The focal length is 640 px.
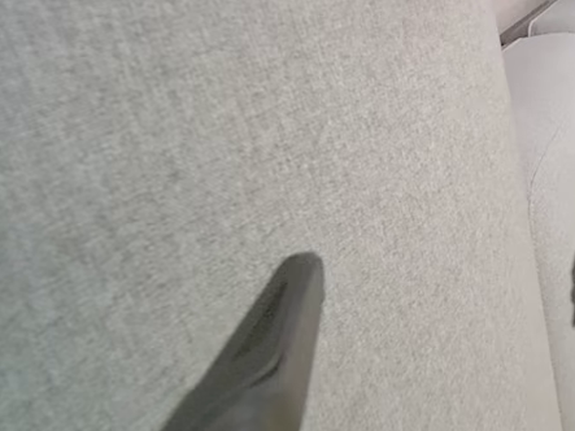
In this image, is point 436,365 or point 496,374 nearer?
point 436,365

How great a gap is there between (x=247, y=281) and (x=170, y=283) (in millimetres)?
21

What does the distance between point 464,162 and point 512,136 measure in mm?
115

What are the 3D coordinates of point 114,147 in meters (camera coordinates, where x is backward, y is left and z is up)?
(-0.131, 0.031, 0.013)

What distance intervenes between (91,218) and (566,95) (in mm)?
953

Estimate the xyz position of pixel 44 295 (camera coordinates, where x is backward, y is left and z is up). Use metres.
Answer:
(-0.120, 0.040, -0.014)

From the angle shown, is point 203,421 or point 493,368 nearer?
point 203,421

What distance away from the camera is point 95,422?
12.7cm

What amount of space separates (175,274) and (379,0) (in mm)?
125

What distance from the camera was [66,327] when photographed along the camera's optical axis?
0.123 m

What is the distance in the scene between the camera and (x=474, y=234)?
10.90 inches

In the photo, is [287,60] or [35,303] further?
[287,60]

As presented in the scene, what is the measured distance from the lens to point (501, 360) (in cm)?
30.0

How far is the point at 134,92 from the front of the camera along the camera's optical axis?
0.442 ft

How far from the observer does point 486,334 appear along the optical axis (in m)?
0.282

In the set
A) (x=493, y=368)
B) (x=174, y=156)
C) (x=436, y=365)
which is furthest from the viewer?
(x=493, y=368)

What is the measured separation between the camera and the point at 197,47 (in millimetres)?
148

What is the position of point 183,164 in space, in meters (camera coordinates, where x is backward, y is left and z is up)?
(-0.143, 0.021, 0.011)

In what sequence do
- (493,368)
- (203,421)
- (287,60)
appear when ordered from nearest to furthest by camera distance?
(203,421), (287,60), (493,368)

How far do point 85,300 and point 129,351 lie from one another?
0.045ft

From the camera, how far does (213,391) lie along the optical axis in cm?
8.0

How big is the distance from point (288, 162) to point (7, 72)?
0.232ft

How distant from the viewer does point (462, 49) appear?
28.9 centimetres
